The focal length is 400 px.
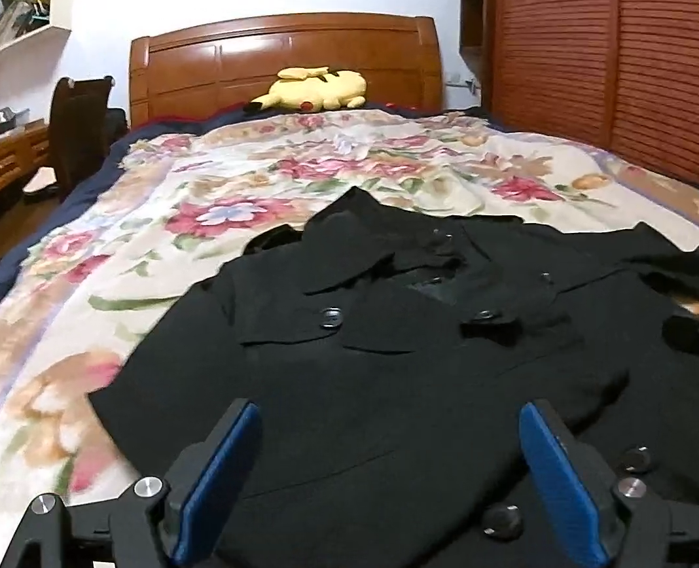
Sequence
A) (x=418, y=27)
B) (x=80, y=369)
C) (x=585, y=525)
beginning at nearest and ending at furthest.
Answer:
(x=585, y=525) → (x=80, y=369) → (x=418, y=27)

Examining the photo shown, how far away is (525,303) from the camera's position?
327 millimetres

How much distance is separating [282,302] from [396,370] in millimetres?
120

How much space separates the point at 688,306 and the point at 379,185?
0.501 meters

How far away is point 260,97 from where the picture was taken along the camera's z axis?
1365mm

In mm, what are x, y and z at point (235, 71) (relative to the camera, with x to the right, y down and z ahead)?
(-487, -882, 1470)

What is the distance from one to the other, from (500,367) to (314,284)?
178 mm

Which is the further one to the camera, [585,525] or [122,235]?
[122,235]

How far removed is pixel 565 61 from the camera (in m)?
1.034

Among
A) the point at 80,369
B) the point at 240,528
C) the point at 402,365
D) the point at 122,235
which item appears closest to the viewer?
the point at 240,528

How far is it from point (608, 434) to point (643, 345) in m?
0.116

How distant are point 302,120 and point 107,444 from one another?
4.262 ft

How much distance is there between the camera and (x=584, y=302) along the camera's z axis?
32.8 cm

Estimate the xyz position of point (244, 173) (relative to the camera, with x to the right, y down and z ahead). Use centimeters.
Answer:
(-22.3, -23.2, 81.2)

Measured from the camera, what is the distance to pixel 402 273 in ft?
1.280

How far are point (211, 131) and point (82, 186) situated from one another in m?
0.537

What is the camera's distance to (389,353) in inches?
10.25

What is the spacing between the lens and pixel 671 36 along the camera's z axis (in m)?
0.618

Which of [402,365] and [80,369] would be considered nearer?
[402,365]

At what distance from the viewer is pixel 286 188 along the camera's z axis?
698mm

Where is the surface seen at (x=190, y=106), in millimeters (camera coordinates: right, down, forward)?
(-670, -733, 1468)

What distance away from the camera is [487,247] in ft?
1.377

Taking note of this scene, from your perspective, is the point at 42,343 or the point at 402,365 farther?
the point at 42,343
